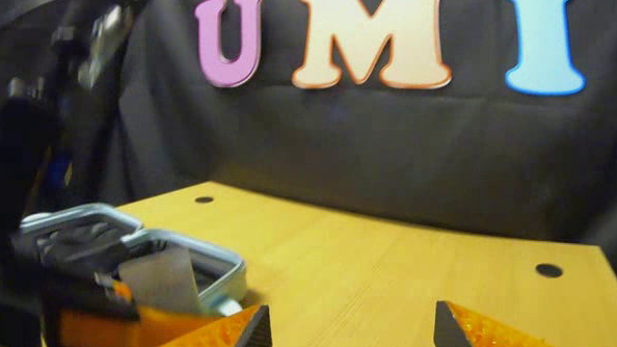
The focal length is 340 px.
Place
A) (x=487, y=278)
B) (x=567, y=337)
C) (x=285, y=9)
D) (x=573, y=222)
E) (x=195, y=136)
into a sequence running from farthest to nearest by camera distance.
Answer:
1. (x=195, y=136)
2. (x=285, y=9)
3. (x=573, y=222)
4. (x=487, y=278)
5. (x=567, y=337)

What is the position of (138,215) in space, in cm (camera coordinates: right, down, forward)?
(-41.6, 11.6, 73.0)

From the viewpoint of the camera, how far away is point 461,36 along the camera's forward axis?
2.014ft

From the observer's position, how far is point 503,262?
52.4 cm

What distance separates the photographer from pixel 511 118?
598 mm

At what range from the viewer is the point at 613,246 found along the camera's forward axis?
53.5 cm

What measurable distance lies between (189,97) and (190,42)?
0.202 metres

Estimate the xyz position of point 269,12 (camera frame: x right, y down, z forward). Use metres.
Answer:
(-0.117, -0.480, 0.789)

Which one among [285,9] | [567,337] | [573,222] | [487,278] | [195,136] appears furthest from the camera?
[195,136]

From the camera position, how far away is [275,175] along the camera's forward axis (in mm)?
874

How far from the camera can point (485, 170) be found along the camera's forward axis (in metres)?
0.643

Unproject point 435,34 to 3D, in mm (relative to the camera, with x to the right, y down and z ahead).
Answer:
(272, -349, 636)

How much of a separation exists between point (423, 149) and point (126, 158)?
97.5 cm

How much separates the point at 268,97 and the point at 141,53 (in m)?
0.559

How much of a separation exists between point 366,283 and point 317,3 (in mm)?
721

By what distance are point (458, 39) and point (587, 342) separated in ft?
2.293

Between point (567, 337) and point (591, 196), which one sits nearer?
point (567, 337)

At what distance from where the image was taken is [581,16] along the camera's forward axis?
47.3 cm

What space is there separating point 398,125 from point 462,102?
15.5 centimetres

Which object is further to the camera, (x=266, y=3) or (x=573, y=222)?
(x=266, y=3)

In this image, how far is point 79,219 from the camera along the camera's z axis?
26.26 inches

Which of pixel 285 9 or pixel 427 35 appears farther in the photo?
pixel 285 9

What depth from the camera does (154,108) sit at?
3.377 ft
